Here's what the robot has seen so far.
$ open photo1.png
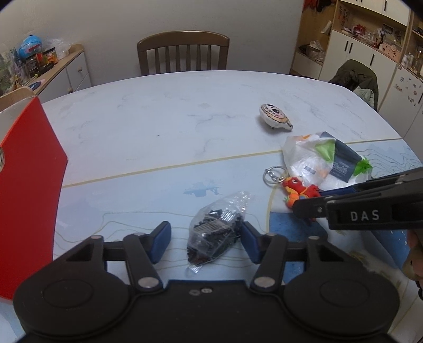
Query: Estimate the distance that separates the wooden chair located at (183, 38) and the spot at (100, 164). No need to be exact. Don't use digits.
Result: Eight hundred sixty-seven millimetres.
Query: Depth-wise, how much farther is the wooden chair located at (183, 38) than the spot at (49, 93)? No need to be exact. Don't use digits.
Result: Three hundred forty millimetres.
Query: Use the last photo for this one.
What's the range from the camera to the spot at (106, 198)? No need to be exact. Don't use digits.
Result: Two hundred millimetres.
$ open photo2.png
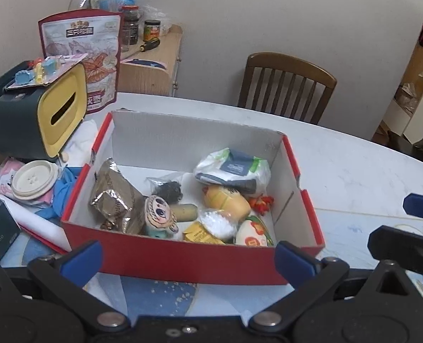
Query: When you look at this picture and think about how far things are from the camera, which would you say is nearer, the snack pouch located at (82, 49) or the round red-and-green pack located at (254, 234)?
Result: The round red-and-green pack.
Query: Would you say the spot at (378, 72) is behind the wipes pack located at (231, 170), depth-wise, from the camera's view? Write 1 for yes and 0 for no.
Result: 1
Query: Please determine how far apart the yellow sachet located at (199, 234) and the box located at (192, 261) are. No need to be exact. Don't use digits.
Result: Seventy-one millimetres.
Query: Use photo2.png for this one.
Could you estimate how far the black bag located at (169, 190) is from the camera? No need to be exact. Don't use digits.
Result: Three hundred eighty-nine millimetres.
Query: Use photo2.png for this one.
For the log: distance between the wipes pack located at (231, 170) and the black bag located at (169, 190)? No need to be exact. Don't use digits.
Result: Ninety-six millimetres.
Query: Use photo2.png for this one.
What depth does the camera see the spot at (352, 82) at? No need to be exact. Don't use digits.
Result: One thousand two hundred seventy-four millimetres.
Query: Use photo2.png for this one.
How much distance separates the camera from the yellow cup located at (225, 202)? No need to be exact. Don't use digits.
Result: Three hundred seventy-five millimetres.
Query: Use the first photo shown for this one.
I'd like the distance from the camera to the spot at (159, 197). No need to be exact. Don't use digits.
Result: Two hundred six millimetres.
